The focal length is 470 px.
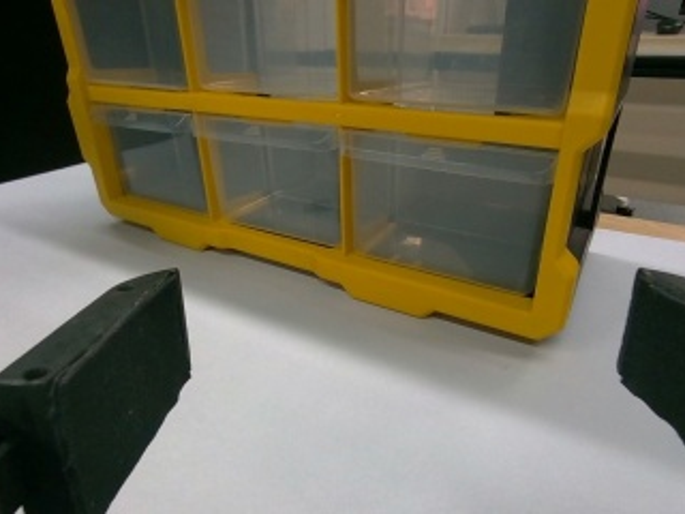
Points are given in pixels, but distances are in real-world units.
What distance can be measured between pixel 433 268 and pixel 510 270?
0.046 metres

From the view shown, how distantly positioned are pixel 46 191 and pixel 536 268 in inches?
20.42

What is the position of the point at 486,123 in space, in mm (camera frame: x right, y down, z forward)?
(69, -63, 217)

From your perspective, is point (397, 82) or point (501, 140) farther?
point (397, 82)

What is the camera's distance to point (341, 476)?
0.181 metres

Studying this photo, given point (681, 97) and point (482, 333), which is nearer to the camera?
point (482, 333)

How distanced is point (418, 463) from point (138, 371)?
0.141 m

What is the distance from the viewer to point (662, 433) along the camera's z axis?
192 millimetres

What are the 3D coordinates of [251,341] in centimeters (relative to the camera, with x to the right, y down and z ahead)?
(-5.1, 4.8, 26.3)

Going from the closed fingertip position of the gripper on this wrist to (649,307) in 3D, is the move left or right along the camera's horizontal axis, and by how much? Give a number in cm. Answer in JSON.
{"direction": "right", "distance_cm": 4.4}

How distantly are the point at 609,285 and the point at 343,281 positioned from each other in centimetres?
17.9

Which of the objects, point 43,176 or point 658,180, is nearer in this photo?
point 43,176

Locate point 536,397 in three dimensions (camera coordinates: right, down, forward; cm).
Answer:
(9.2, 6.6, 21.5)

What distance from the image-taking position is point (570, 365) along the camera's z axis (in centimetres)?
23.5

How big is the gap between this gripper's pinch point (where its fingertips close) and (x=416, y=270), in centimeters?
17.1

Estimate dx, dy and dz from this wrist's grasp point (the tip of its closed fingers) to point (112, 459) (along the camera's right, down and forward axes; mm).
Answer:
(-47, 22, -42)

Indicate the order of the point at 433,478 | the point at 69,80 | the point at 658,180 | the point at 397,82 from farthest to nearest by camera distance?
the point at 658,180 > the point at 69,80 > the point at 397,82 > the point at 433,478

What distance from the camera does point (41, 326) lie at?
0.926 ft

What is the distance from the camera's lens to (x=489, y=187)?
23.7 cm

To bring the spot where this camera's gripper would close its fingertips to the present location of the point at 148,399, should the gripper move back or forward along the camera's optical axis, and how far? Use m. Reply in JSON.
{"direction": "back", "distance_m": 0.032}

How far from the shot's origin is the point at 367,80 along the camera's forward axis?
25.4 cm

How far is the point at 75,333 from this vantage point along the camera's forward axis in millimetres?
71

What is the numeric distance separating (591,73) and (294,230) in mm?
205

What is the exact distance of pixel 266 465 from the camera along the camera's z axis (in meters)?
0.188

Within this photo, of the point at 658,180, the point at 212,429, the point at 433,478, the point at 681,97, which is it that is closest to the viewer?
the point at 433,478

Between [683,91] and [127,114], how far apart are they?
4.338 feet

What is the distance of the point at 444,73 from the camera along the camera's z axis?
0.754 feet
